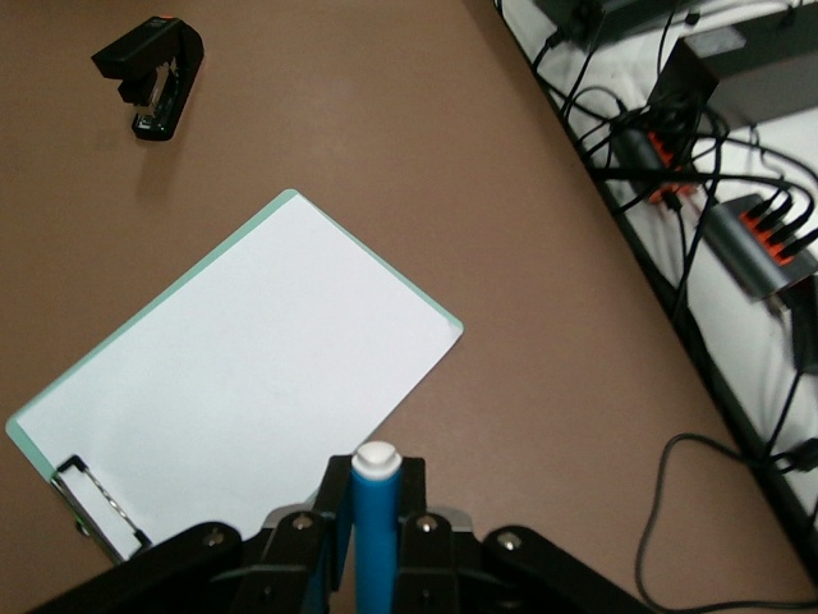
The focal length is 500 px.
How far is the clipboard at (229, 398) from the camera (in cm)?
38.3
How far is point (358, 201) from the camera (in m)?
0.48
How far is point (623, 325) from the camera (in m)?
0.43
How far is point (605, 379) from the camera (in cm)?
41.0
